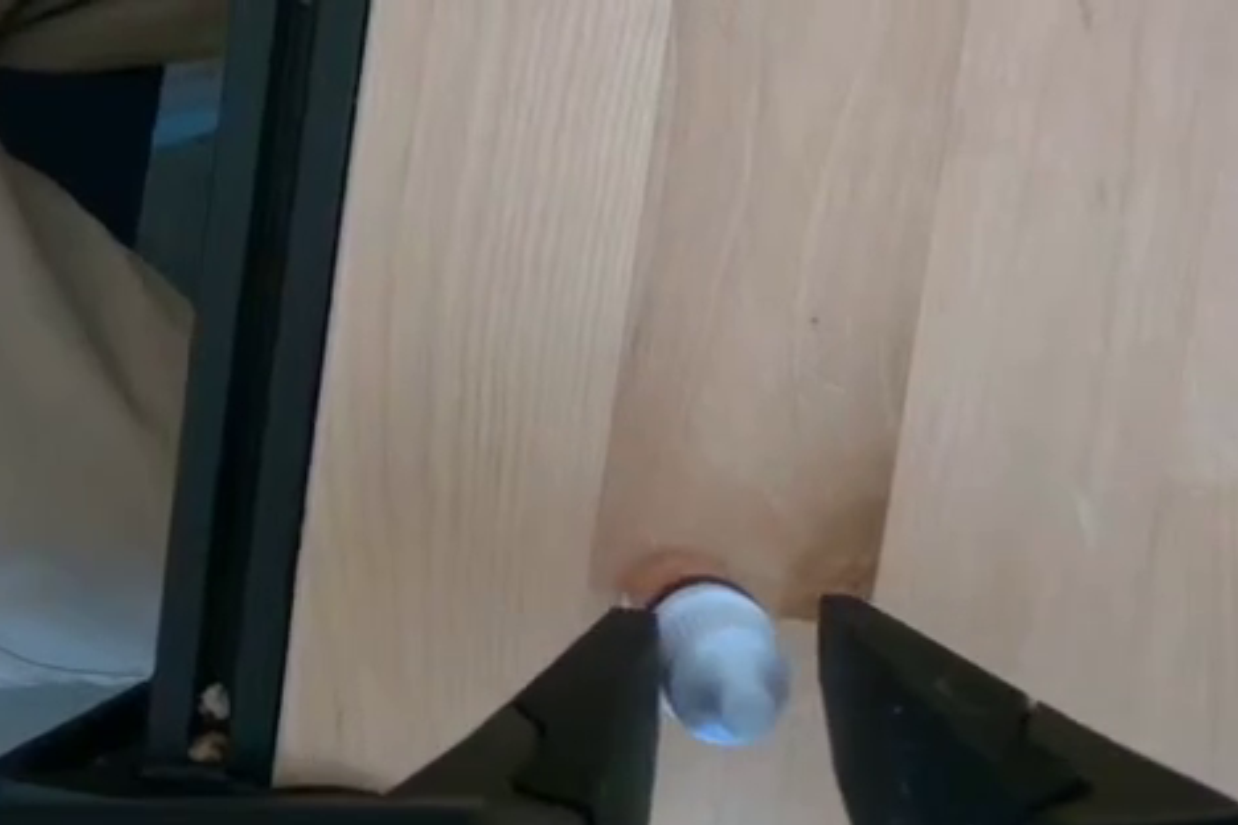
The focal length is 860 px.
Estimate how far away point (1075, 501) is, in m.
0.14
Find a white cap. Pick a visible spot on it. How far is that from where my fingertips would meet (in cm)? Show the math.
Where the fingertips would meet: at (740, 624), depth ≈ 10.9 cm
White cap: at (726, 670), depth ≈ 10.8 cm
Forward = object depth − fingertip depth = 10.8 − 10.9 = -0.1 cm
Right of the fingertips ≈ -0.2 cm
Down from the fingertips ≈ 0.6 cm
Straight-line distance = √(forward² + right² + down²) = √((-0.1)² + (-0.2)² + 0.6²) = 0.6 cm
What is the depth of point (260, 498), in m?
0.13
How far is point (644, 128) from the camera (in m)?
0.13
